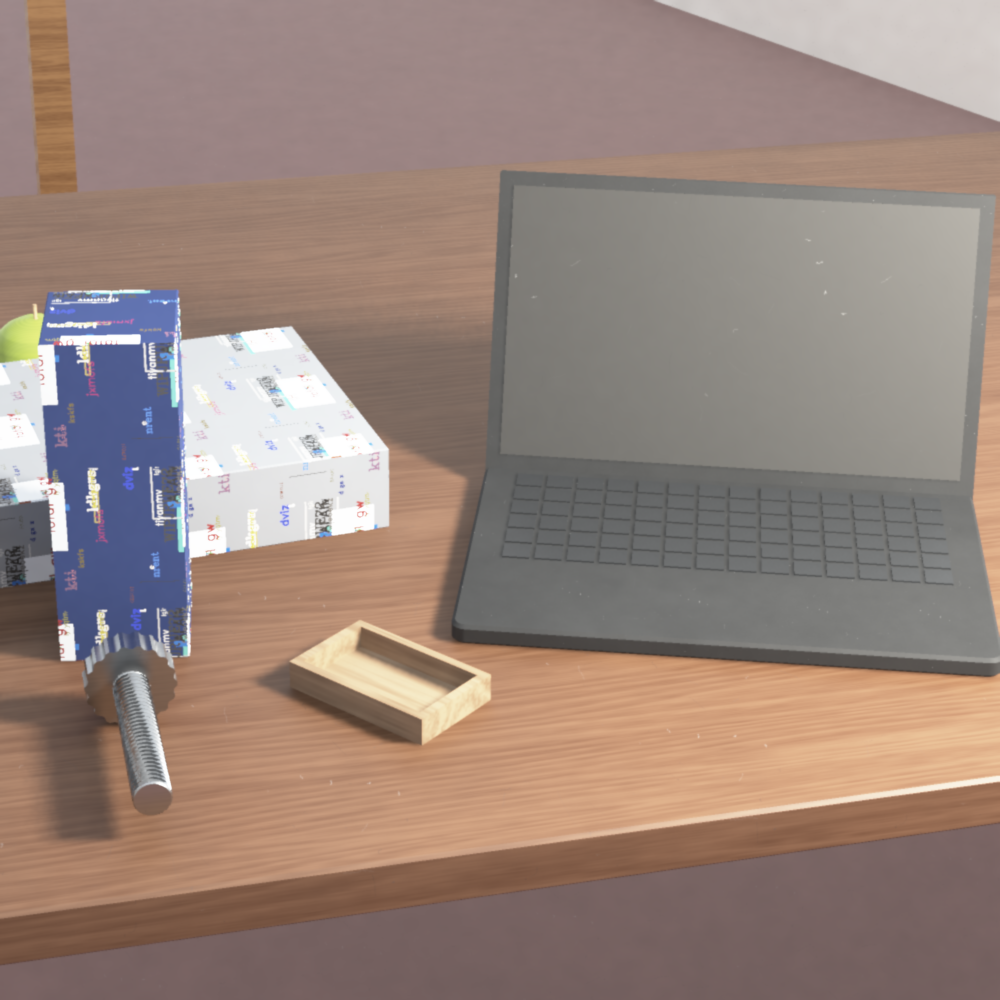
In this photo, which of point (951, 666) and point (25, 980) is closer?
point (951, 666)

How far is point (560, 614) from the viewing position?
4.329 feet

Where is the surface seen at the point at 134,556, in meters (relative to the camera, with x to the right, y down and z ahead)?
(-0.197, 0.030, 1.260)

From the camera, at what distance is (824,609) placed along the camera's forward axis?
1.331 meters

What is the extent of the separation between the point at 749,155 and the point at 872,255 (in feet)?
2.158

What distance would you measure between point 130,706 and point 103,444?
14.2 centimetres

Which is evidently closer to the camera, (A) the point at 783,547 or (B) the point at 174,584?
(B) the point at 174,584

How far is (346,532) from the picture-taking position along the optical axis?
1.426m

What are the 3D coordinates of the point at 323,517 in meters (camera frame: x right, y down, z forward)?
(-0.107, 0.011, 1.416)

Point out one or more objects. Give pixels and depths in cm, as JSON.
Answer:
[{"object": "tray", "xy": [390, 681], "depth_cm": 126.8}, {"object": "box", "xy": [116, 467], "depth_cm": 123.6}]

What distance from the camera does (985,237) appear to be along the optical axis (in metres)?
1.445

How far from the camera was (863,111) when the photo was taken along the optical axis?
4.481 meters

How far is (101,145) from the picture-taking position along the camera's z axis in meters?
4.205

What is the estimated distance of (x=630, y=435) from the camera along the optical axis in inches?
58.11

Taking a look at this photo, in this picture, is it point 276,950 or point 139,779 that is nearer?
point 139,779

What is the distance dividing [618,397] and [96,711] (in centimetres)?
41.9

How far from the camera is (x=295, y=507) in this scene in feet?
4.611

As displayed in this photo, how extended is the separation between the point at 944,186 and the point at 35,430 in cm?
92.7
